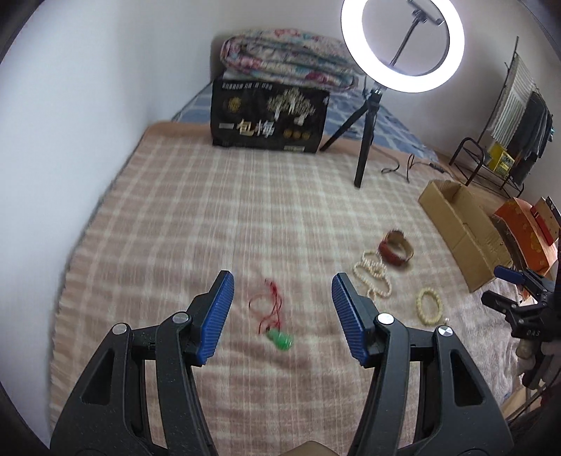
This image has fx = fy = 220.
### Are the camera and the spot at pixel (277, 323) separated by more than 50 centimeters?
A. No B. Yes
A

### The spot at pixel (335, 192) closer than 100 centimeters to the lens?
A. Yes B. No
A

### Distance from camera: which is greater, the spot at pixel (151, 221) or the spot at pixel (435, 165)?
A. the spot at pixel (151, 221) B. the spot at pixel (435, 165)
B

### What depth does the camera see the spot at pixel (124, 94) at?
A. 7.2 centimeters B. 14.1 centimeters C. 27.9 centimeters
C

